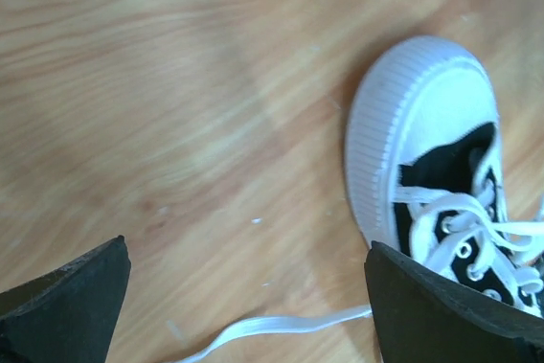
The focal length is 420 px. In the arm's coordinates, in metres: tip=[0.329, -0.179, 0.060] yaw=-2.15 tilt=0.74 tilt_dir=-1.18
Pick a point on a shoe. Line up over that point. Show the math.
Shoe: at (421, 143)
Spot straight below the gripper: (194, 206)
Error right in the image ≈ 0.101 m
Error up in the image ≈ 0.030 m
Image right, in the arm's axes = (cos(yaw), sin(yaw)) = (cos(-2.15), sin(-2.15)) = (-0.547, -0.837)
Image up, in the arm's axes = (-sin(yaw), cos(yaw)) = (0.837, -0.547)
Move = error right · image right + error up · image up = 0.101 · (-0.547, -0.837) + 0.030 · (0.837, -0.547) = (-0.030, -0.101) m
New position = tip + move = (0.329, -0.179) + (-0.030, -0.101) = (0.299, -0.280) m
Distance to move = √((-0.030)² + (-0.101)²) = 0.105 m
Lined up already (within 0.02 m)? 0.105 ≥ 0.02, so no
